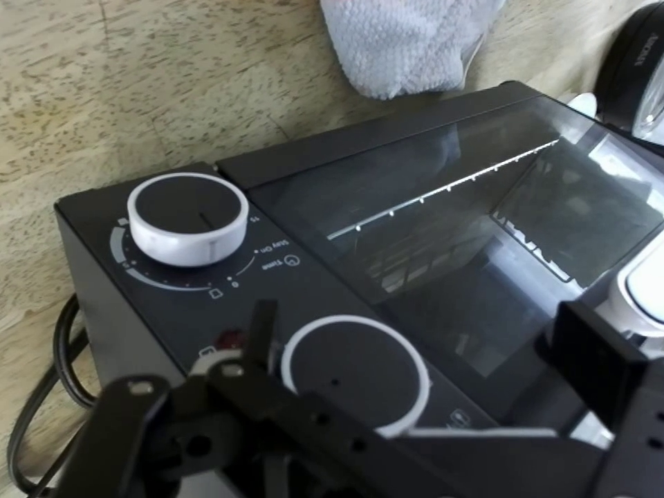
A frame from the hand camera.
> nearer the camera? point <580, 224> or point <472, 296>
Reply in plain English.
Point <472, 296>, I think.
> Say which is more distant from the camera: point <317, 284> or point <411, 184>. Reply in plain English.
Point <411, 184>, I'd say.
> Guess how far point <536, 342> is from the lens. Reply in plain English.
Looks like 193 mm.
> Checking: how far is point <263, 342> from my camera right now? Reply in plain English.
129 mm from the camera.
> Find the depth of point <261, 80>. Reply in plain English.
260 mm or so.
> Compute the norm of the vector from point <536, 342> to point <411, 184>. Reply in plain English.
I get 104 mm.
